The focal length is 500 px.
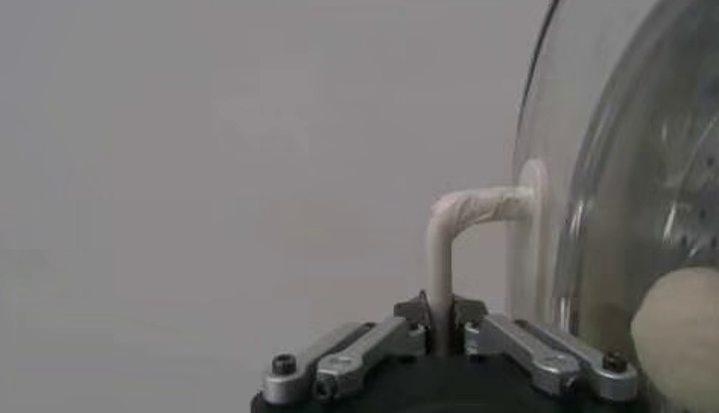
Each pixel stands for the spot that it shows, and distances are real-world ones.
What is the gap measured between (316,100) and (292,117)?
3.0 cm

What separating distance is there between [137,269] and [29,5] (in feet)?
0.96

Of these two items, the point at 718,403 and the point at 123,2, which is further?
the point at 123,2

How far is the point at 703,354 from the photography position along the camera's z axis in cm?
21.9

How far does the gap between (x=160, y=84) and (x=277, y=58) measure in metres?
0.12

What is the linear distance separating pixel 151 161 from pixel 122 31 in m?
0.14

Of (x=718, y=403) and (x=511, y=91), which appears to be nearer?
(x=718, y=403)

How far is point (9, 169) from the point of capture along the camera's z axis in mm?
548

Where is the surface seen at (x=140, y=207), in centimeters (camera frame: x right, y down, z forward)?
(-22.4, 0.0, 53.8)

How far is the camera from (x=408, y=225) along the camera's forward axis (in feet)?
1.65

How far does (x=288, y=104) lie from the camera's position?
0.51 m

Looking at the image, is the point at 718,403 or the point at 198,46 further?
the point at 198,46

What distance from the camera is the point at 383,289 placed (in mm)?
511

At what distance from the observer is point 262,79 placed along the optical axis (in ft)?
1.68

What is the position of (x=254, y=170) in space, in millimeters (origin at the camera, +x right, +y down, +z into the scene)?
(-105, -37, 520)

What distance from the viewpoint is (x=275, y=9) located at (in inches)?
19.84

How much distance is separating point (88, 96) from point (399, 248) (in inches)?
13.96

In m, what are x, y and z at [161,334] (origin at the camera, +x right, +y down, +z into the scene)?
(-0.204, 0.133, 0.545)

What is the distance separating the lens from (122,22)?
1.729ft

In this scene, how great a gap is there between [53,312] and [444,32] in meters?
0.50

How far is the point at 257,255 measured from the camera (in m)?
0.53
